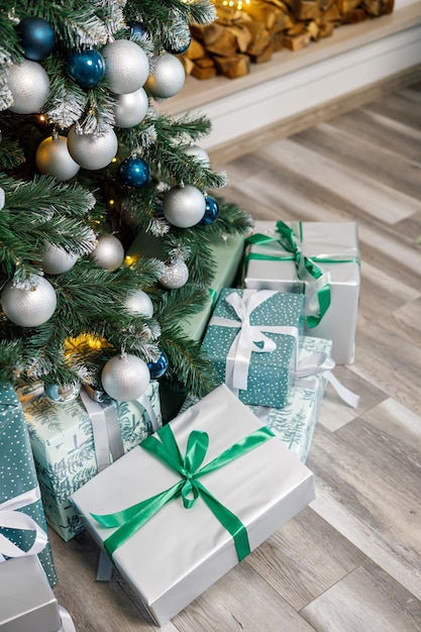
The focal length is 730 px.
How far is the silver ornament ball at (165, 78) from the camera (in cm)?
130.4
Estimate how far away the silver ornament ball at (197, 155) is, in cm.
149.2
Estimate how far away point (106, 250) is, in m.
1.397
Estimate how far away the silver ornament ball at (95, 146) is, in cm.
117.9
